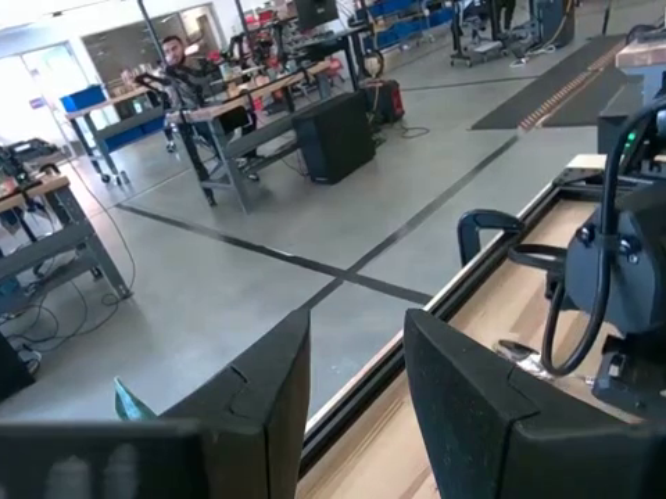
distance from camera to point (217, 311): 2.44 metres
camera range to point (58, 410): 2.05 metres
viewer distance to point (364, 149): 3.84 metres
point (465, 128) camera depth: 4.02 metres
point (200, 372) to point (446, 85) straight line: 4.65 metres
